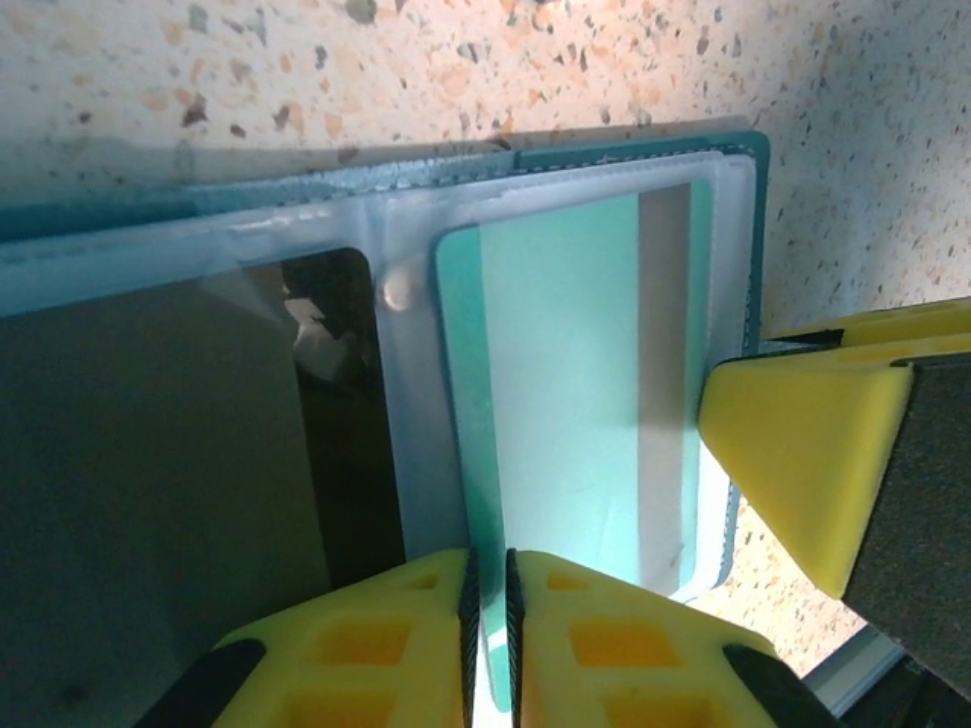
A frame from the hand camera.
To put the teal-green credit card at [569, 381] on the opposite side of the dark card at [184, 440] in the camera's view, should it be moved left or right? Left.
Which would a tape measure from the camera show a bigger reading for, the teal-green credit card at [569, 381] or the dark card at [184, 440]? The teal-green credit card.
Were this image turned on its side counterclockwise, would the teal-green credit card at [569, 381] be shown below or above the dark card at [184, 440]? Above.
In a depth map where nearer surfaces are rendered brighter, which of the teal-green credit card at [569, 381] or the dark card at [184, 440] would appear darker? The teal-green credit card.
